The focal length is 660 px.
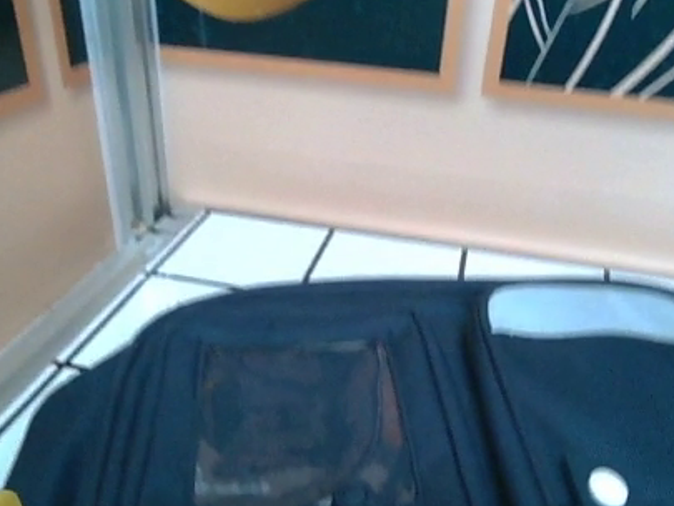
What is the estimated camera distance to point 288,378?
0.27m

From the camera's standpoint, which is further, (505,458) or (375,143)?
(375,143)

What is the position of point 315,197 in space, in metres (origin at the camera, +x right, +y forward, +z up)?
(-0.017, 0.525, 0.044)

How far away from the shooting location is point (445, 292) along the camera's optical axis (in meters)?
0.32

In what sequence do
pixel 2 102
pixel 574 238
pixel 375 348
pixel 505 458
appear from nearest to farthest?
1. pixel 505 458
2. pixel 375 348
3. pixel 2 102
4. pixel 574 238

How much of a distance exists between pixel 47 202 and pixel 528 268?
1.090 ft

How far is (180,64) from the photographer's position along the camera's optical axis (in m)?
0.51

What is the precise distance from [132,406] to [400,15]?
1.073 ft

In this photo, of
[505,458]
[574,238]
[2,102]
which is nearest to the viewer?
[505,458]

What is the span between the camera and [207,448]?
0.24 metres

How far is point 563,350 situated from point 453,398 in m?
0.06

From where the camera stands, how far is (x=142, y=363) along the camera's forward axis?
0.28m

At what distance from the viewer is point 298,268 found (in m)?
0.45

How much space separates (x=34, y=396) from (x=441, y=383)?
8.05 inches

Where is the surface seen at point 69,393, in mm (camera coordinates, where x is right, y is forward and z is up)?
(-114, 277, -60)

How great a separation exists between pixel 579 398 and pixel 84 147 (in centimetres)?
38.3

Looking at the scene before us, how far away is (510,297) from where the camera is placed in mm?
304

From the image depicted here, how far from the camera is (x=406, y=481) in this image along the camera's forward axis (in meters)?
0.23

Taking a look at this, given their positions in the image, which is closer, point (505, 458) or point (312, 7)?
point (505, 458)

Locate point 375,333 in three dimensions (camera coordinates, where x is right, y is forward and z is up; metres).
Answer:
(0.017, 0.290, -0.036)

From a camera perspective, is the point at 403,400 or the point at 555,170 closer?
the point at 403,400

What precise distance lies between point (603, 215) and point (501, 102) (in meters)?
0.11

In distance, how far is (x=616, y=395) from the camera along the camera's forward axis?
263 mm
